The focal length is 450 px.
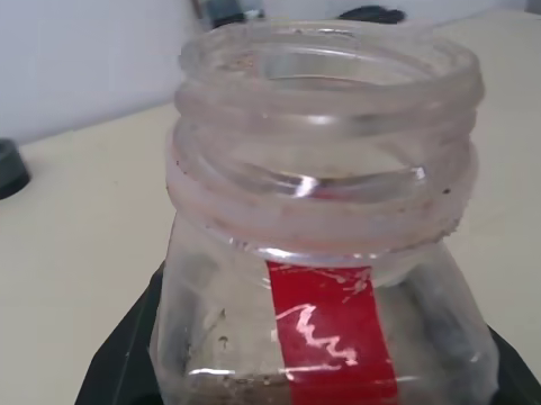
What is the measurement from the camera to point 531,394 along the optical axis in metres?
0.065

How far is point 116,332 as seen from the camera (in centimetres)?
6.8

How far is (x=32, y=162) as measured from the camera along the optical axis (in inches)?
17.53

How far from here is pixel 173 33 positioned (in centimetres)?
52.8

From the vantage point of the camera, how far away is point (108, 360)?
63 mm

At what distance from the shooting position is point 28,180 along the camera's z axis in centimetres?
41.0
